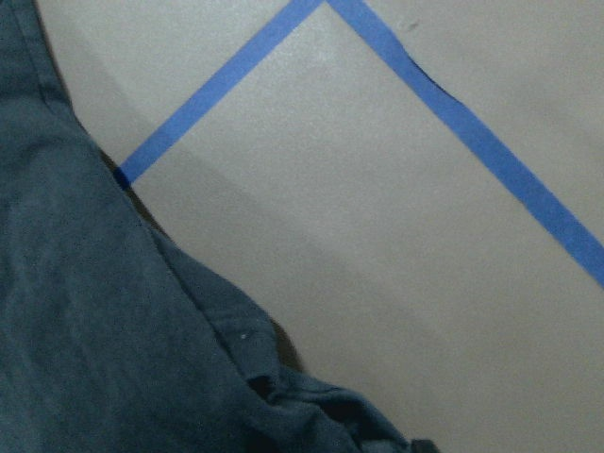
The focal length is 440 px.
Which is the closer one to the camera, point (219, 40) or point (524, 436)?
point (524, 436)

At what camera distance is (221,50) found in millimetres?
182

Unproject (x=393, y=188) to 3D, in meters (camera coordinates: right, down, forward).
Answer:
(0.034, -0.014, 0.163)

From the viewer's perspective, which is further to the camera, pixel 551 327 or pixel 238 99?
pixel 238 99

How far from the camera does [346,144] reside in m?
0.168

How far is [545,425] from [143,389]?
0.453ft

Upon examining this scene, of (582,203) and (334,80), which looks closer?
(582,203)

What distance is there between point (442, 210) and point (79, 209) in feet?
0.444

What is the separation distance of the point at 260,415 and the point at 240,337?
0.087ft

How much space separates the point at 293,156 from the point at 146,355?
9.1 centimetres

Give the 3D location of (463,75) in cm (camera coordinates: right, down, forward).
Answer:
(5.9, -5.5, 16.1)

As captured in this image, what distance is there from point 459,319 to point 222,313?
0.085 m

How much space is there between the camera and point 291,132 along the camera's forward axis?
0.568 ft

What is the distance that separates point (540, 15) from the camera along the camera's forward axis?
15.7cm

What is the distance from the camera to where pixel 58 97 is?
0.193 meters

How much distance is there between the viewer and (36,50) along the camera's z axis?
0.196 m

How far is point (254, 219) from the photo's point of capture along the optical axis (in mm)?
174

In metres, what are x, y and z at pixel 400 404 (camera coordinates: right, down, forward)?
(0.035, 0.065, 0.157)

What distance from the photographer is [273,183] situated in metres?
0.173

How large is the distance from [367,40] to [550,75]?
67mm

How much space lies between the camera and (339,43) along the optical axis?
0.563 feet
